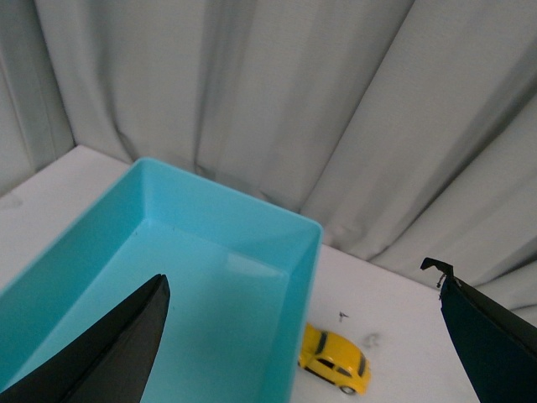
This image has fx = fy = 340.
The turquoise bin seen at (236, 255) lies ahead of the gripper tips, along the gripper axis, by 0.291 meters.
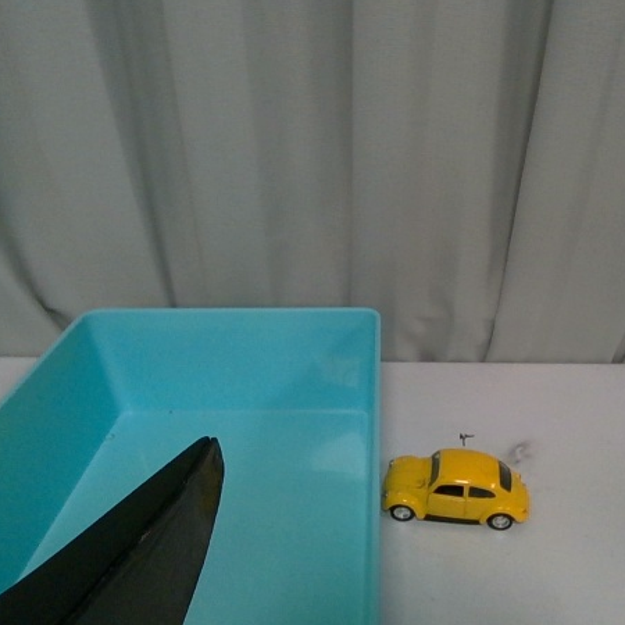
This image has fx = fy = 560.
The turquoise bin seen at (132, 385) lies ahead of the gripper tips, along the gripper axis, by 0.311 meters.
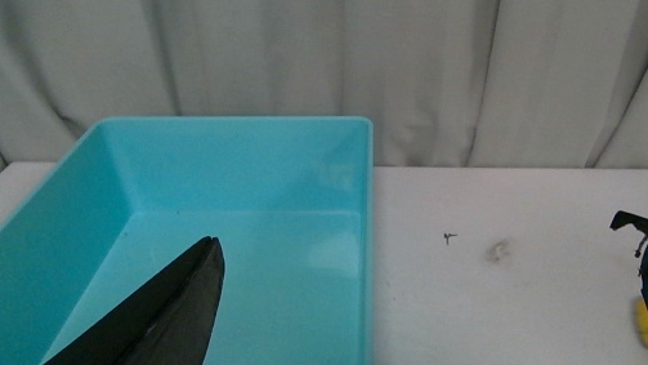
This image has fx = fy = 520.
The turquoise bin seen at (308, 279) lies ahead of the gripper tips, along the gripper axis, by 0.231 meters.
